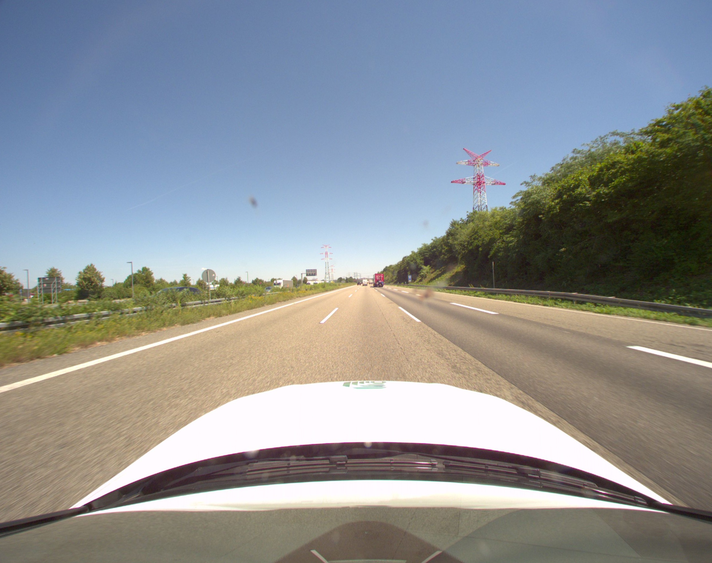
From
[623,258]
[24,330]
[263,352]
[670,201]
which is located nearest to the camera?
[263,352]

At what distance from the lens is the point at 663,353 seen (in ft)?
16.8

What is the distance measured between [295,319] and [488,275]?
1091 inches

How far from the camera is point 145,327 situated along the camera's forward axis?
8.69 m

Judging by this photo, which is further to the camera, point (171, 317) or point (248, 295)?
point (248, 295)

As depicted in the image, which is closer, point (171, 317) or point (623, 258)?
point (171, 317)

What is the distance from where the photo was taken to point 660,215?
46.1 feet

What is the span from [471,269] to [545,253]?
19467 mm

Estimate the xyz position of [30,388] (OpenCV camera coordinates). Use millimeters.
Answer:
(-5023, 1623, 4047)

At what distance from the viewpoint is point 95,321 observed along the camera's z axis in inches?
306

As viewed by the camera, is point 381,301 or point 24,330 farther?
point 381,301

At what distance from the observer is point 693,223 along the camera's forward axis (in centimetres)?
1253

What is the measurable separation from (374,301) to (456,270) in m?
34.0

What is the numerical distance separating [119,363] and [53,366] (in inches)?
49.0

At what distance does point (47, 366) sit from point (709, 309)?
62.3 ft

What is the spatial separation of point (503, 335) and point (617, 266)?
48.0 feet

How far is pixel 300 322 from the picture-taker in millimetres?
10354

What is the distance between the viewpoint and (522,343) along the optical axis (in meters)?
6.19

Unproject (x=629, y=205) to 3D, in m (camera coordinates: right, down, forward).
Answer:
(15.49, -4.21, 15.35)

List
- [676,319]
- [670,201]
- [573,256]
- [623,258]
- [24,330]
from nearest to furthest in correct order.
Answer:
1. [24,330]
2. [676,319]
3. [670,201]
4. [623,258]
5. [573,256]

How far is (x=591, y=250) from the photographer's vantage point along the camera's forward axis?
16.7 m

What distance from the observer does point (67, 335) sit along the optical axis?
690cm

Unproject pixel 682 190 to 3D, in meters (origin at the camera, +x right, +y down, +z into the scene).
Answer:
(15.85, -4.33, 13.14)
